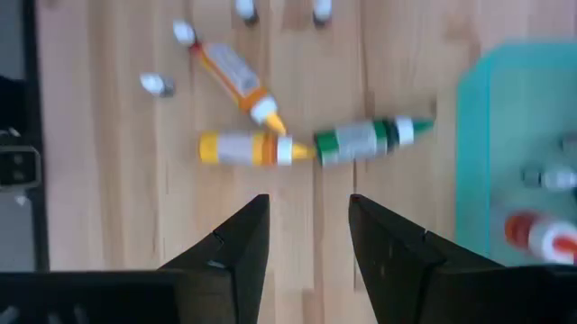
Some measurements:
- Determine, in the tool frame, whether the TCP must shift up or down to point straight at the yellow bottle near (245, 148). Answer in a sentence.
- In the end effector's frame, the vertical direction toward the yellow bottle near (245, 148) is down.
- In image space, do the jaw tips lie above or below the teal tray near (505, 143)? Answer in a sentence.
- The jaw tips appear below the teal tray near (505, 143) in the image.
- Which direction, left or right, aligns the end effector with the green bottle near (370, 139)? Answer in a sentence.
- In the photo, the green bottle near (370, 139) is found to the right of the gripper.
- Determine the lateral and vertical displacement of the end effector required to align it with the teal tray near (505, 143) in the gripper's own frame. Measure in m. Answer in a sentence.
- To line the gripper up with the teal tray near (505, 143) in its own frame, it should move 0.214 m right and 0.033 m down.
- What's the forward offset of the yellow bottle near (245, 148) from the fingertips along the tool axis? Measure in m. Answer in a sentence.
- For the fingertips to be even with the yellow bottle near (245, 148), the arm must advance 0.180 m.
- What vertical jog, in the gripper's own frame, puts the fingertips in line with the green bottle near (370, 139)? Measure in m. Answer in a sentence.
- For the arm to point straight at the green bottle near (370, 139), its up/down shift in the end effector's frame is 0.023 m down.
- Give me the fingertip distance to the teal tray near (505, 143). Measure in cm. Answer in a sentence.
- The gap from the gripper tips to the teal tray near (505, 143) is around 29.1 cm.
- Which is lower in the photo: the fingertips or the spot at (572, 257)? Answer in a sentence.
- The spot at (572, 257) is lower in the photo.
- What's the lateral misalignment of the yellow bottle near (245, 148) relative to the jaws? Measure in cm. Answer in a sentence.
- The horizontal offset in the image from the tool tip to the yellow bottle near (245, 148) is 5.3 cm left.
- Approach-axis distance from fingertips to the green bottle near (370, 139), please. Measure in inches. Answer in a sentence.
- Measured along the approach axis, the fingertips are short of the green bottle near (370, 139) by 6.8 in.
